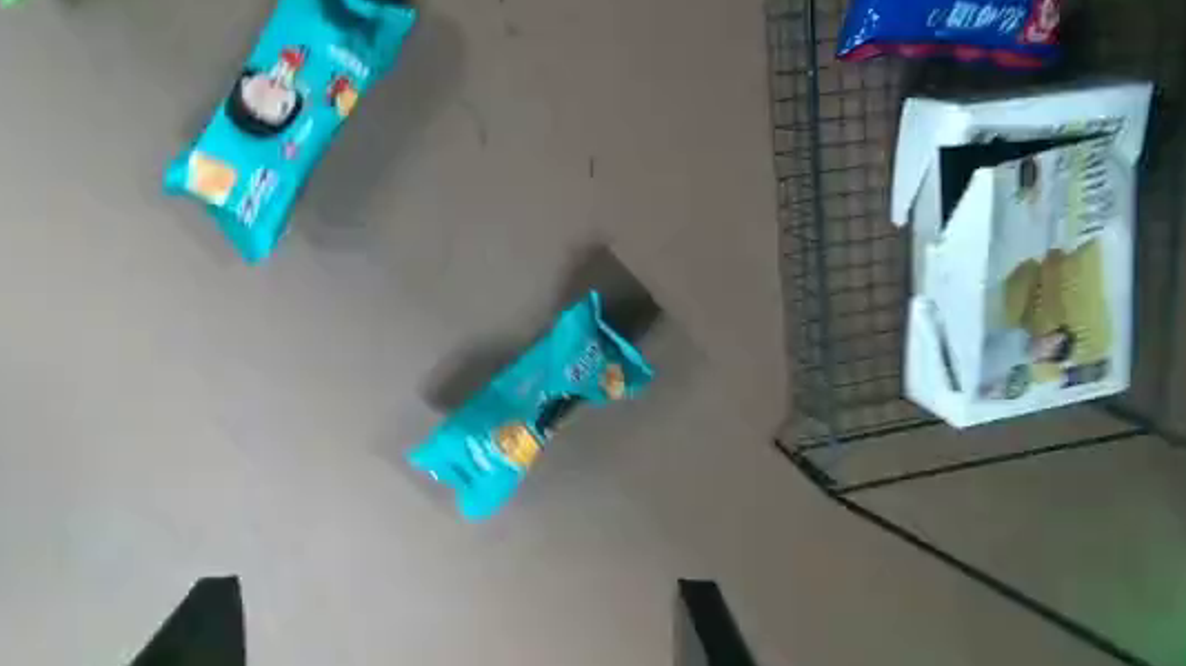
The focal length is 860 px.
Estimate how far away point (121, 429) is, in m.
0.425
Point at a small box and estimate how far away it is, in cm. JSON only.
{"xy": [1016, 254], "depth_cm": 39.1}
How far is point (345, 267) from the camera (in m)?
0.420
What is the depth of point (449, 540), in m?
0.461
